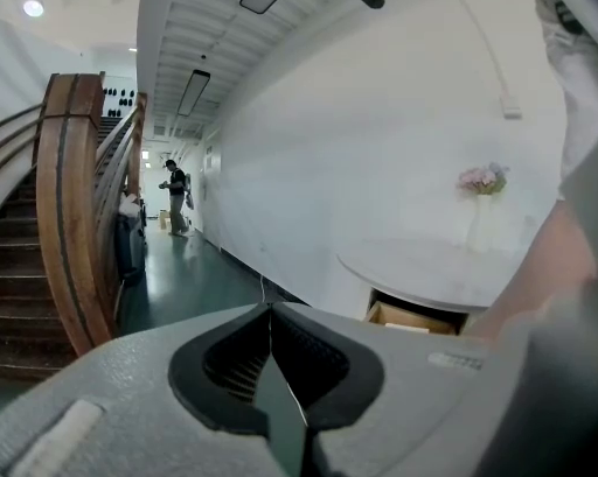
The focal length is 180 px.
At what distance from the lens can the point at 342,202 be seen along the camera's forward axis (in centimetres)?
109.7

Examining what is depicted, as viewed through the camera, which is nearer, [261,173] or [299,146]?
[299,146]

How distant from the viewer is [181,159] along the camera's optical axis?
3952 mm

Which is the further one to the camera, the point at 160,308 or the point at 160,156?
the point at 160,156

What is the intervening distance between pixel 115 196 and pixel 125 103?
5837 millimetres

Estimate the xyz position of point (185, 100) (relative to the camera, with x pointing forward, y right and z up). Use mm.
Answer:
(1679, -1533, 1890)

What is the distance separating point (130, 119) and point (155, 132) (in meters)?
2.715

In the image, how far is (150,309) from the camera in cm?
116.8

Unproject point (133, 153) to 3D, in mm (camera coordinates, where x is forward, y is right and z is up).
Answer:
(1538, -2141, 1071)

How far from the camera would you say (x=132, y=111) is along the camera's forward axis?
3.521ft

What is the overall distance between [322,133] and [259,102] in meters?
1.053

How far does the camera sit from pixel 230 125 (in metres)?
2.095

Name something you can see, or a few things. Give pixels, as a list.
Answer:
- wooden staircase (64, 235)
- person (176, 195)

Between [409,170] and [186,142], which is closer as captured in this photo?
[409,170]

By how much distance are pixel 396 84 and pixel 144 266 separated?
298.3 centimetres

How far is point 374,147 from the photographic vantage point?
2.901 feet

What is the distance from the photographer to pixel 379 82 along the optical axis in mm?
753

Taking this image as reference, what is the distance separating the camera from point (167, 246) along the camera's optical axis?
2732mm
